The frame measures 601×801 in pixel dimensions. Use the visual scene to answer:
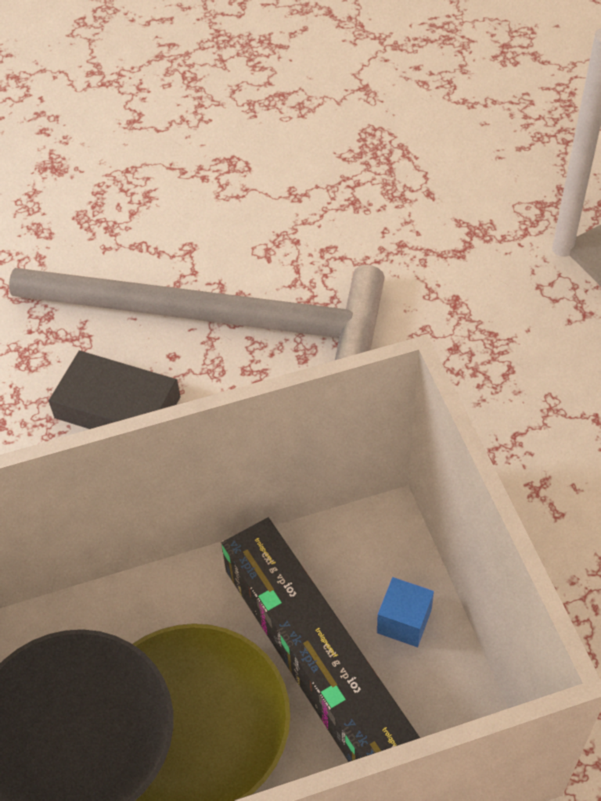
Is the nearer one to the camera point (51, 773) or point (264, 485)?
point (51, 773)

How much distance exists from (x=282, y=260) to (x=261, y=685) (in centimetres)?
39.8

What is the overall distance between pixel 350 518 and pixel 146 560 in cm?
15.3

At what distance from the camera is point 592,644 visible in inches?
33.67

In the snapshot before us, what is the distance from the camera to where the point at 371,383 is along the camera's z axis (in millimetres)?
808

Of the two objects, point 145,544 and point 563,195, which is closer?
point 145,544

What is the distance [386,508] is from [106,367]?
0.250 meters

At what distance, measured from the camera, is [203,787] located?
0.797 meters

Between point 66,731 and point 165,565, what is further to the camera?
point 165,565

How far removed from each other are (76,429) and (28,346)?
9.8cm

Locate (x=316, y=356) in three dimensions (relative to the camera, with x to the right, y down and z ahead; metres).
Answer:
(0.013, -0.036, 1.009)

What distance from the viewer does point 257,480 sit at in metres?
0.858

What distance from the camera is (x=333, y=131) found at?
3.816 ft

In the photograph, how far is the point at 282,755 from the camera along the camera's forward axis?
0.813m

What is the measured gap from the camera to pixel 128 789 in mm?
754

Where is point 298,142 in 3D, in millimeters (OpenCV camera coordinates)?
(-2, -242, 1155)

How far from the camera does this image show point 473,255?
3.501ft
